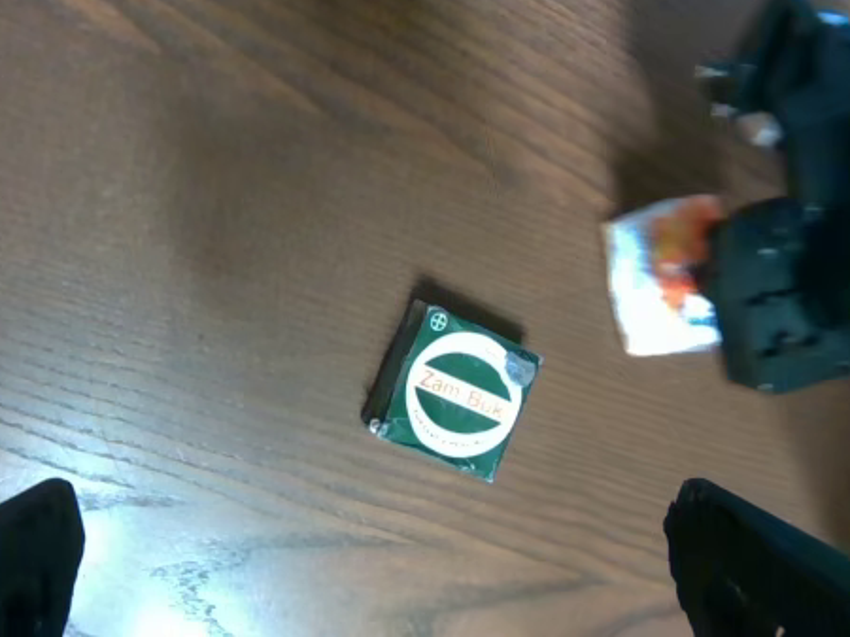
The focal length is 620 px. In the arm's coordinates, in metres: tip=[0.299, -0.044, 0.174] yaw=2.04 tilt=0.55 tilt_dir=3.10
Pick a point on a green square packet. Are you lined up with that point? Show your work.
Green square packet: pixel (459, 373)
Where the gripper would land: (245, 381)
Gap right in the image: about 0.091 m
Gap up in the image: about 0.004 m
Image right, in the arm's axes = (cos(yaw), sin(yaw)) = (cos(2.04), sin(2.04)) = (-0.452, 0.892)
Image up, in the arm's axes = (-sin(yaw), cos(yaw)) = (-0.892, -0.452)
Move = gap right * image right + gap up * image up = 0.091 * (-0.452, 0.892) + 0.004 * (-0.892, -0.452) = (-0.045, 0.079) m
New position = tip + move = (0.299, -0.044) + (-0.045, 0.079) = (0.254, 0.035) m
Distance to move = sqrt((-0.045)^2 + 0.079^2) = 0.091 m
Lined up (within 0.02 m)? 0.091 >= 0.02, so no
